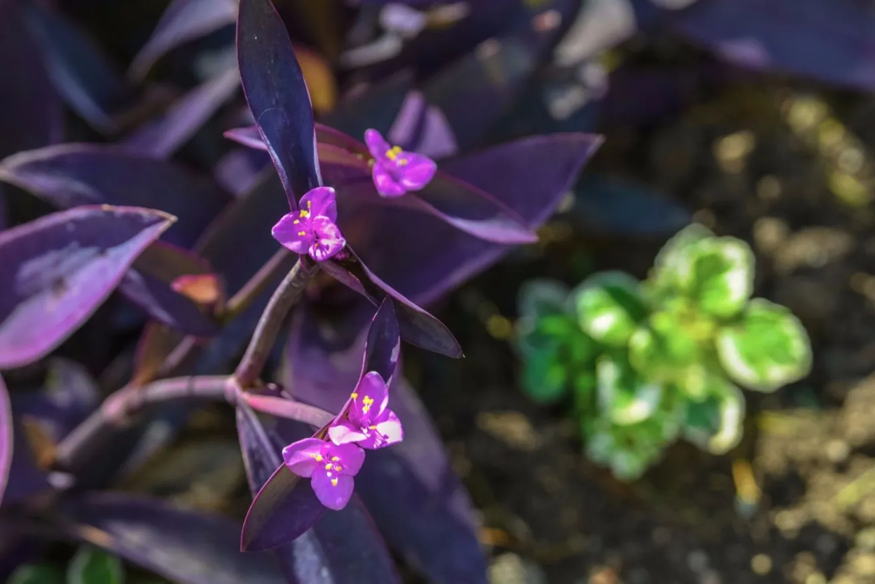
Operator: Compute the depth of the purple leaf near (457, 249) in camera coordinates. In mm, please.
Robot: 338 mm
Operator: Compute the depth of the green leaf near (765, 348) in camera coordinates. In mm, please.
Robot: 390 mm
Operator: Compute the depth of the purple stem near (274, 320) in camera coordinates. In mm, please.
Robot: 269 mm
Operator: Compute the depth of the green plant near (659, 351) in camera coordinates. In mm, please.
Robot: 401 mm
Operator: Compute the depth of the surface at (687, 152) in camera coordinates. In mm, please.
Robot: 465 mm
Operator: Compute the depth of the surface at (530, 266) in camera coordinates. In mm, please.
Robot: 463 mm
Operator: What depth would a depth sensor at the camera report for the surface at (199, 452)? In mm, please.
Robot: 402 mm
